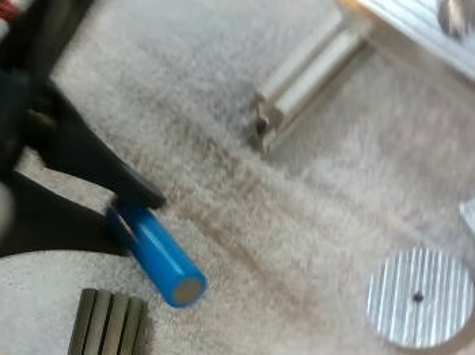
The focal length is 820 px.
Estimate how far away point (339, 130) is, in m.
0.466
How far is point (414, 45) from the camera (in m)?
0.405
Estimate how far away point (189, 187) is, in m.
0.502
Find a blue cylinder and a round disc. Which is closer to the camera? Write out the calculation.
Blue cylinder: pixel (162, 258), depth ≈ 32.6 cm
Round disc: pixel (421, 308), depth ≈ 39.0 cm
Depths: 32.6 < 39.0
Answer: blue cylinder
